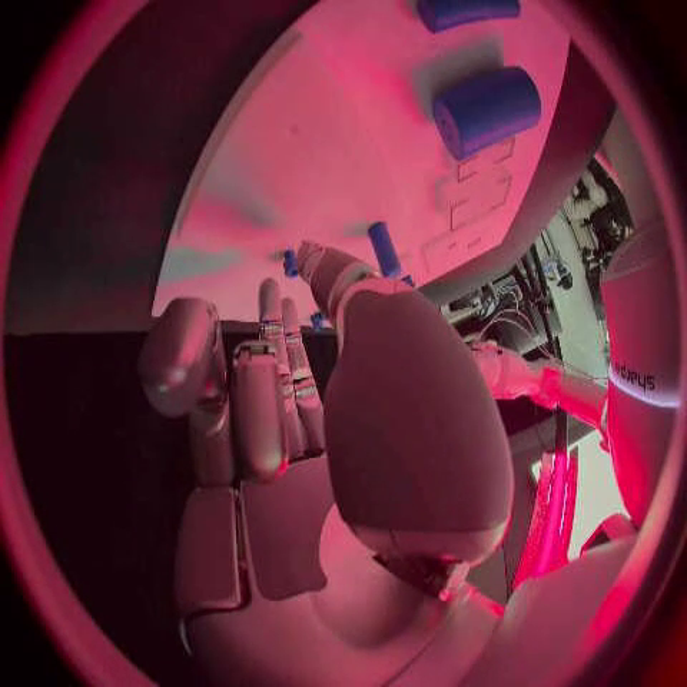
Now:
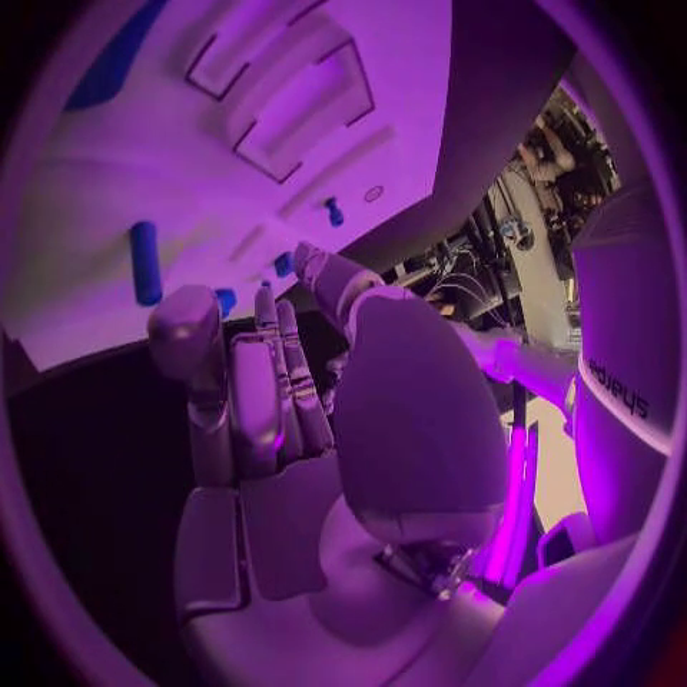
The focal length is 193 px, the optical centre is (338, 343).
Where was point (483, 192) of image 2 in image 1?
[532, 239]
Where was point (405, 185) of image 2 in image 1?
[487, 237]
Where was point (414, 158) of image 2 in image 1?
[498, 220]
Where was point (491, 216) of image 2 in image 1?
[535, 258]
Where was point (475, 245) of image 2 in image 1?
[521, 285]
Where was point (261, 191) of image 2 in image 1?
[422, 230]
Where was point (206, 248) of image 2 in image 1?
[370, 258]
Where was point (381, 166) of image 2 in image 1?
[480, 226]
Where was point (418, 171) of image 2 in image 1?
[497, 228]
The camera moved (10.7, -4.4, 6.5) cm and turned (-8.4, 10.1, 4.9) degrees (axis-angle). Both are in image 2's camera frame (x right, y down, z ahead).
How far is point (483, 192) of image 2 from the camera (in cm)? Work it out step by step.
Match in image 1: (532, 239)
Lens distortion: too large to triangulate
Depth by eye ~ 29.6 cm
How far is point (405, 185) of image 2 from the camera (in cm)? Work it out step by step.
Match in image 1: (487, 237)
Lens distortion: too large to triangulate
Depth by eye ~ 19.4 cm
